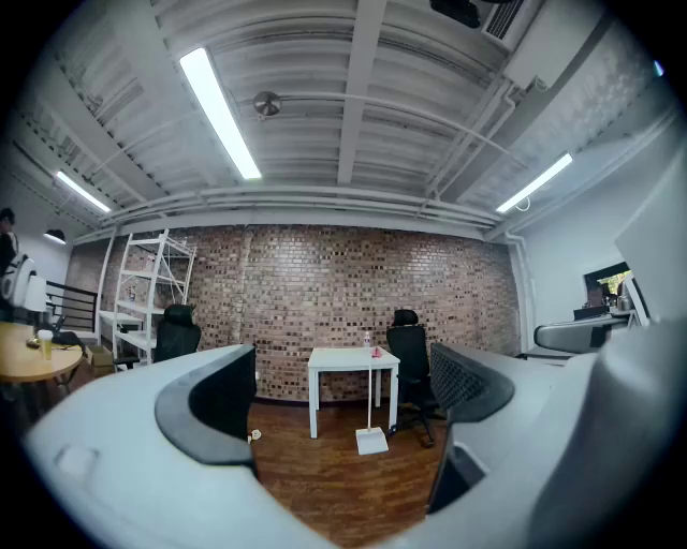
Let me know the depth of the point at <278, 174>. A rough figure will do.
About 186 centimetres.
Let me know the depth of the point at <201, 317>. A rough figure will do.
About 164 centimetres.
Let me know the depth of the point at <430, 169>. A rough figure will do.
About 178 centimetres.
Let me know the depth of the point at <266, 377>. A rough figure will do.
About 159 centimetres.
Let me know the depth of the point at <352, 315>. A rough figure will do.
About 190 centimetres.
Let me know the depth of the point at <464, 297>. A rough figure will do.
About 213 centimetres.
